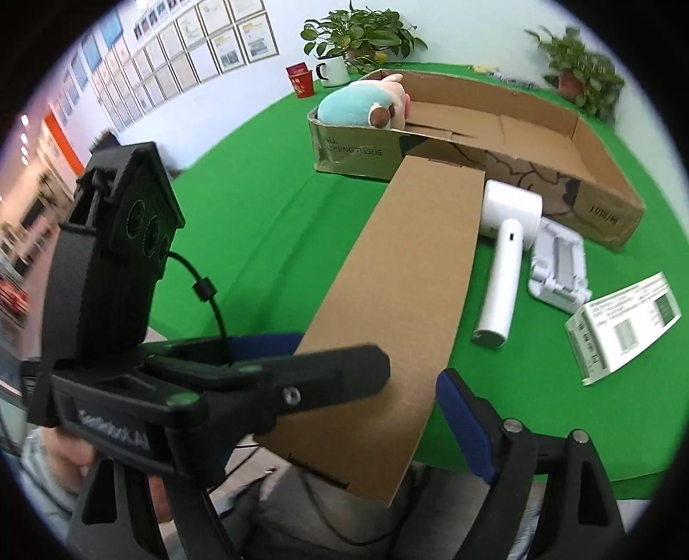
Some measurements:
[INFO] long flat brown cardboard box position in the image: (413, 275)
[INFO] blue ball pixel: no blue ball in view
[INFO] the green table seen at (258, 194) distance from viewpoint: 310mm
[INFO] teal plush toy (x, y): (361, 107)
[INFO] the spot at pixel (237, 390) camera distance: 72mm
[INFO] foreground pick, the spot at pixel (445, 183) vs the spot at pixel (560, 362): the spot at pixel (560, 362)
